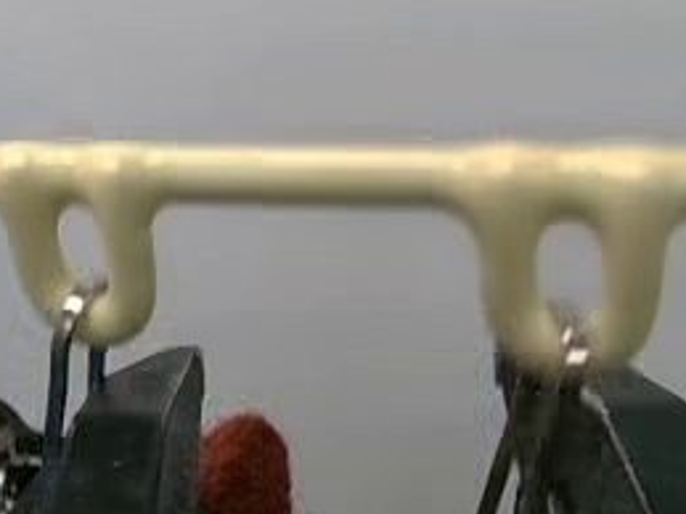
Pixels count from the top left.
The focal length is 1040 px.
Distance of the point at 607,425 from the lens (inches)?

3.1

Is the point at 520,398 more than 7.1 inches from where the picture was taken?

No.

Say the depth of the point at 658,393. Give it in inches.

3.2

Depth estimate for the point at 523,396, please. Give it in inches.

3.5

